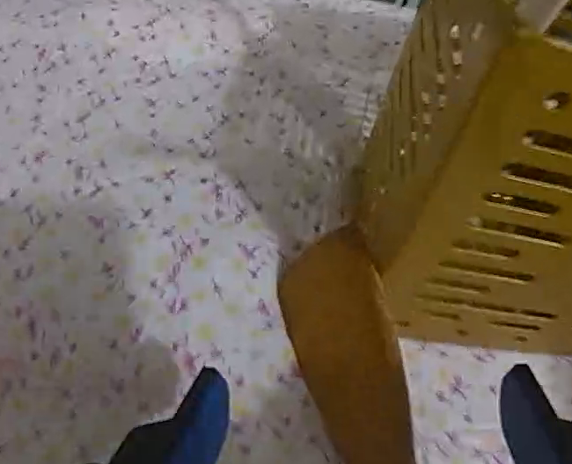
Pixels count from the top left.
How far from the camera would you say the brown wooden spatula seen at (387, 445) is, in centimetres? Around 14.7 cm
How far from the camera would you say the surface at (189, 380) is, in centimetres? Around 16.6 cm
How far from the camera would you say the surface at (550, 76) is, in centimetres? Around 8.3 cm
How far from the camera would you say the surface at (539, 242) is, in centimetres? Around 12.5 cm
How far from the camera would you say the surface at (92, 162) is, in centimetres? Around 20.4 cm
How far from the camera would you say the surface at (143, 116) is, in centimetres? Around 22.0 cm
